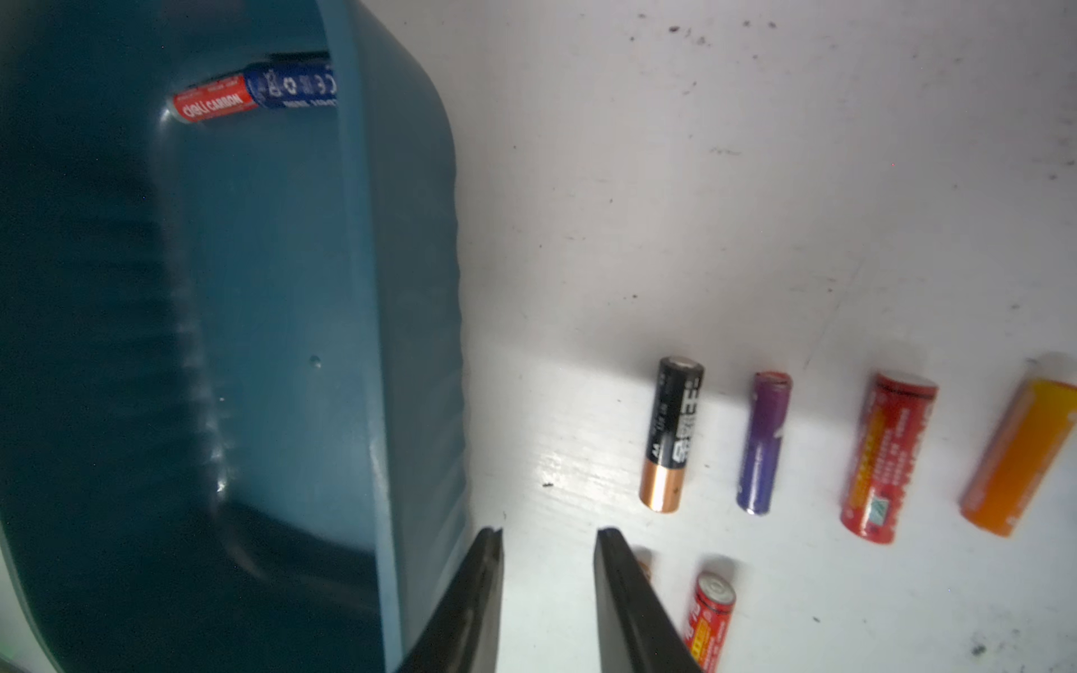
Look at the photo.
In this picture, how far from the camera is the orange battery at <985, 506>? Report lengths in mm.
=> 107mm.
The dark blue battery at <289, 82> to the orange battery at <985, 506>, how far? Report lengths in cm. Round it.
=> 25cm.
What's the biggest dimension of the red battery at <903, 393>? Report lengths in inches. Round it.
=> 2in.
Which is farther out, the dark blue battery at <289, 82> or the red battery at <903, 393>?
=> The dark blue battery.
